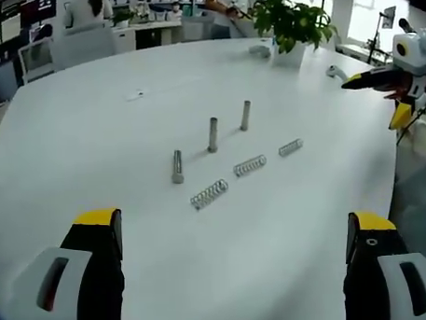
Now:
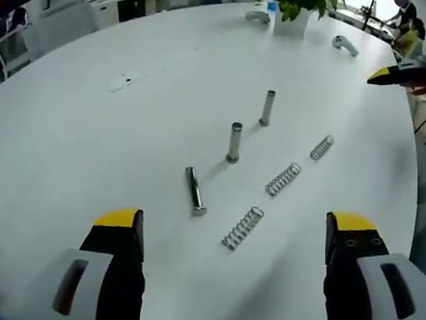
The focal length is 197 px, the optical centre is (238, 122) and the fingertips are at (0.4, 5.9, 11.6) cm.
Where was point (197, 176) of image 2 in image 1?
[182, 157]
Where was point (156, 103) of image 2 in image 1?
[160, 111]
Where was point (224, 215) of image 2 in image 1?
[197, 185]
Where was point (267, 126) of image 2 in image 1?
[245, 131]
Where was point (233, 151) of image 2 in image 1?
[212, 142]
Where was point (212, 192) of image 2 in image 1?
[191, 170]
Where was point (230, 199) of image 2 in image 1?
[205, 175]
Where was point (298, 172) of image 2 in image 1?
[264, 162]
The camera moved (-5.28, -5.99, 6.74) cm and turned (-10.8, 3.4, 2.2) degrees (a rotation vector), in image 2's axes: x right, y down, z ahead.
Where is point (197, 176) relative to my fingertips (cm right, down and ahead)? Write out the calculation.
In image 1: (182, 157)
Lens distortion: small
Without the rotation = (182, 157) rotated by (10.8, -3.4, -2.2) degrees = (171, 122)
Disparity in y = 122 - 176 = -54 px
Pixels from centre = 122 - 122 = 0 px
Depth = (focal length · move down - pixels from centre · move ahead) / disparity = (197 · (-5.99) - 0 · 6.74) / (-54) = (-1180.03 - 0) / (-54) = -1180.03 / (-54) = 21.9 cm
Right of the camera ≈ -4.8 cm
Down from the camera ≈ 6.2 cm
From the fingertips = (right, down, depth) - fingertips = (-4.8, 6.2, 21.9) - (0.4, 5.9, 11.6) = (-5.2, 0.3, 10.3) cm
Between the fingers? no
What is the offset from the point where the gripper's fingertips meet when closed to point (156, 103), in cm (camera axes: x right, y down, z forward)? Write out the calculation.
In image 1: (160, 111)
Lens distortion: small
Without the rotation = (160, 111) rotated by (10.8, -3.4, -2.2) degrees = (143, 76)
Disparity in y = 76 - 103 = -27 px
Pixels from centre = 76 - 122 = -46 px
Depth = (focal length · move down - pixels from centre · move ahead) / disparity = (197 · (-5.99) - (-46) · 6.74) / (-27) = (-1180.03 - (-310.04)) / (-27) = -869.99 / (-27) = 32.2 cm
Right of the camera ≈ -14.5 cm
Down from the camera ≈ -3.4 cm
From the fingertips = (right, down, depth) - fingertips = (-14.5, -3.4, 32.2) - (0.4, 5.9, 11.6) = (-14.9, -9.3, 20.6) cm
Between the fingers? no
